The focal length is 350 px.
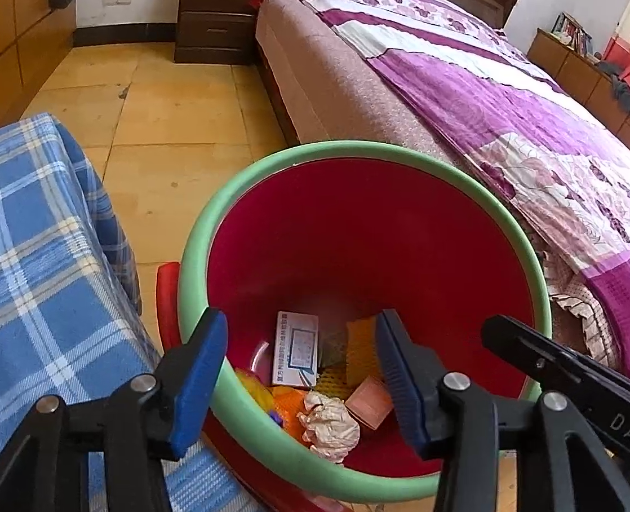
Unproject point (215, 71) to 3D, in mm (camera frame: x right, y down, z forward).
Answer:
(-492, -904, 1488)

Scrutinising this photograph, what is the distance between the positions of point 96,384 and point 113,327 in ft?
0.108

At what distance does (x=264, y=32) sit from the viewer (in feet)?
4.231

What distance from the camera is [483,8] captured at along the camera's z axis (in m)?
1.808

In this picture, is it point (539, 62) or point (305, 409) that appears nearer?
point (305, 409)

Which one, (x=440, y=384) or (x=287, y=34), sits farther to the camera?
(x=287, y=34)

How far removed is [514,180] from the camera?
47.1 centimetres

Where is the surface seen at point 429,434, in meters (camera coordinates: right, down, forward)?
(0.026, 0.041, 0.068)

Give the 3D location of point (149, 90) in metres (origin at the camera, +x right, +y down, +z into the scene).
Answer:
(-0.726, -0.711, 1.260)

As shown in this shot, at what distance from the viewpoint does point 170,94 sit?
128.0 cm

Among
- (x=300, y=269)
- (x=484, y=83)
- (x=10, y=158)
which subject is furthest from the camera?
(x=484, y=83)

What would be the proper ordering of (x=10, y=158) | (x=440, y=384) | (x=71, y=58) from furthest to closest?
1. (x=71, y=58)
2. (x=10, y=158)
3. (x=440, y=384)

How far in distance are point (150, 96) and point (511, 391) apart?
5.034 feet

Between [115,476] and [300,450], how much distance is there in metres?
0.088

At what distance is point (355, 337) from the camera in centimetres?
36.2

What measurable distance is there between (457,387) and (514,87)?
4.281ft

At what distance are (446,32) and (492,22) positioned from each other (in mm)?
1161

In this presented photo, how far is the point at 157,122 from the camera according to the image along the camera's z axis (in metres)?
1.141

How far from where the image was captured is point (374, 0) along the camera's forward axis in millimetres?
1290

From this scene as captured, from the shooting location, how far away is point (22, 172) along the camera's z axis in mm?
192

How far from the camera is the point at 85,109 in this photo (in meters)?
1.086

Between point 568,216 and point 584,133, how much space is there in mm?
855
